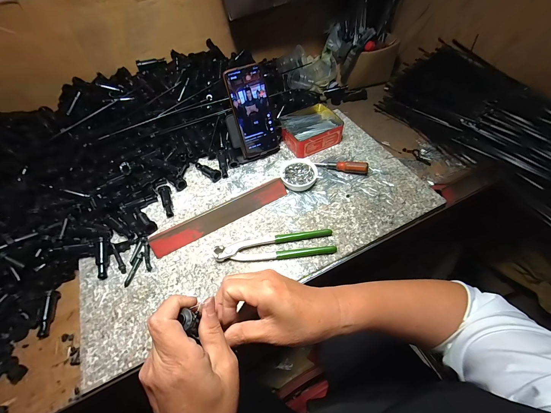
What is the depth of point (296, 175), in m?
0.476
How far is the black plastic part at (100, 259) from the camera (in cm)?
40.6
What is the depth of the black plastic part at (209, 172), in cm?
52.0
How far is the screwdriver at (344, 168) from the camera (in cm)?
50.2
